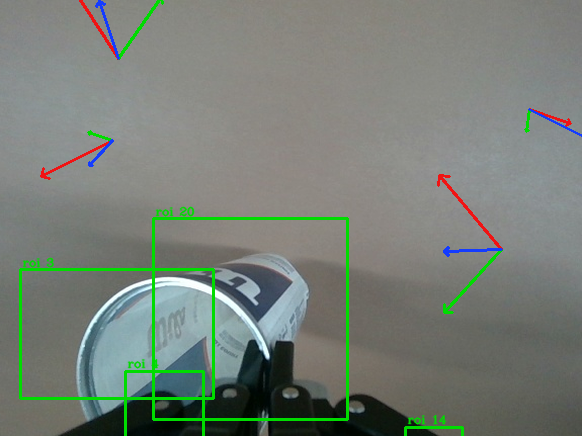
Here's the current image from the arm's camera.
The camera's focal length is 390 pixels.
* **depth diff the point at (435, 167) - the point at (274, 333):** 217 mm.
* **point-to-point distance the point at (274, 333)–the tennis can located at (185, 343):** 74 mm.
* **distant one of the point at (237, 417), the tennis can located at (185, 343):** The tennis can located at (185, 343).
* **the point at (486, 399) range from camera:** 396 mm.
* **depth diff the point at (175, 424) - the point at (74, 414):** -302 mm.
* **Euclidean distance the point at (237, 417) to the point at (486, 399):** 385 mm.
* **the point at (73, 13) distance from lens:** 383 mm.
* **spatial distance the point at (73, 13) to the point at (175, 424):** 415 mm.
